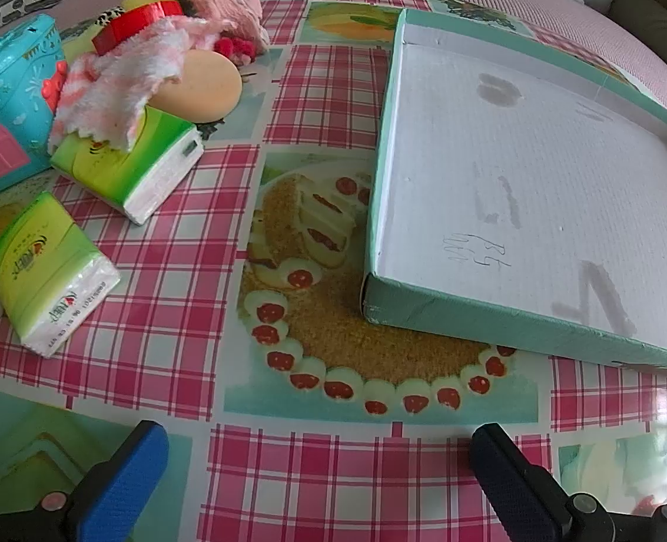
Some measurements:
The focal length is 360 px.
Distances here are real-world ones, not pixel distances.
point (x=129, y=55) / point (x=166, y=340) distance: 5 inches
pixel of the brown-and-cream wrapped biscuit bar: not visible
tan sponge (x, y): (x=203, y=86)
distance camera to the pink plaid cloth near (x=309, y=522): 3 inches
